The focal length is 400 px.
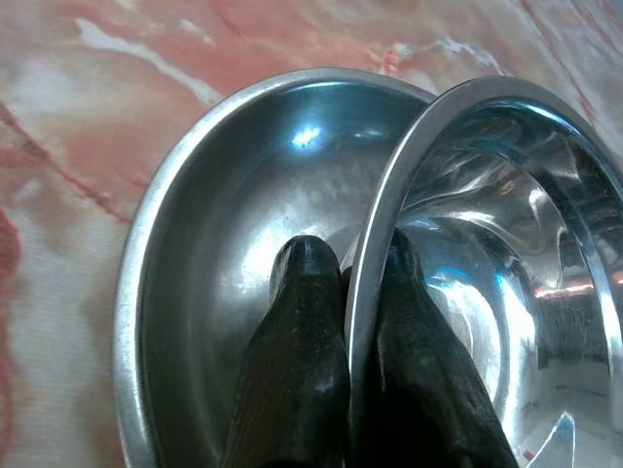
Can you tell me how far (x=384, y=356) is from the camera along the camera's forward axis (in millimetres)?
61

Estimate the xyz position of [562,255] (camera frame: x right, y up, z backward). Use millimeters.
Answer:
(98, -7, -156)

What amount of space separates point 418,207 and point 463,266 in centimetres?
3.4

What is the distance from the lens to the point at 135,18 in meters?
0.160

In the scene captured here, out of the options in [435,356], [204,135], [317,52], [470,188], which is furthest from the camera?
[317,52]

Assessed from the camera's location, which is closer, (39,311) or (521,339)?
(39,311)

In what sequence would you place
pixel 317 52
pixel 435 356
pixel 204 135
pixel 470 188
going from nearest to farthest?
pixel 435 356, pixel 204 135, pixel 470 188, pixel 317 52

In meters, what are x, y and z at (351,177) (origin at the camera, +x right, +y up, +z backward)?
(0.016, 0.024, -0.163)

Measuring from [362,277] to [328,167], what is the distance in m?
0.099

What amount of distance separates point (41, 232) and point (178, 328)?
0.157 ft

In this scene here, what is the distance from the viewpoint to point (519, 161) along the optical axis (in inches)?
5.45

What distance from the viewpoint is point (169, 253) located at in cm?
11.3

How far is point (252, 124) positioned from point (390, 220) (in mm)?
81

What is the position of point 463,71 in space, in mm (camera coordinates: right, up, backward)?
(98, 107, -257)

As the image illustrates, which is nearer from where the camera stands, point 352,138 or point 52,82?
point 52,82

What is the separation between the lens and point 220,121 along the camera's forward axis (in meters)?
0.123

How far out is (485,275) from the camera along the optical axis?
0.517 ft

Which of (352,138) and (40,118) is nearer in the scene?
(40,118)

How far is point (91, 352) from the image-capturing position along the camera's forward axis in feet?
0.339

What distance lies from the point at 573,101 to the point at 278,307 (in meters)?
0.348

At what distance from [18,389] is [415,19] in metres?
0.280

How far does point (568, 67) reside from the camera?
34.4 centimetres

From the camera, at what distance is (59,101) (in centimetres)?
13.1
